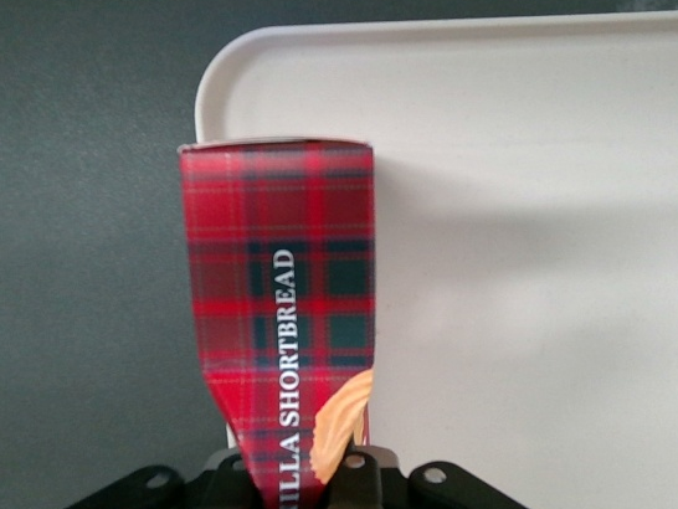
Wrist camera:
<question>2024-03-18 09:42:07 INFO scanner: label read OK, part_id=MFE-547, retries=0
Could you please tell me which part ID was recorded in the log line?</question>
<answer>MFE-547</answer>
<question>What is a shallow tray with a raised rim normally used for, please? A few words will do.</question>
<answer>Holding or carrying items</answer>
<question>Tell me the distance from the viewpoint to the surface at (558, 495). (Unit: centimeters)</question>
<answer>About 23.5 centimeters</answer>
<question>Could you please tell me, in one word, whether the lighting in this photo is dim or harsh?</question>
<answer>Dim</answer>
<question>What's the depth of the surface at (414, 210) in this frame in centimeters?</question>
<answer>About 21.1 centimeters</answer>
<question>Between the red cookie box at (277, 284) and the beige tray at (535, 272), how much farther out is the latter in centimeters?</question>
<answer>About 10.9 centimeters</answer>
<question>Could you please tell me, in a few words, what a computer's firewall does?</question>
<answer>Filters network traffic</answer>
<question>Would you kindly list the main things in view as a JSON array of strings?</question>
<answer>["red tartan shortbread box", "off-white tray", "dark grey surface", "black gripper fingers"]</answer>
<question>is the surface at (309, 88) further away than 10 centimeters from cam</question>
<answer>Yes</answer>
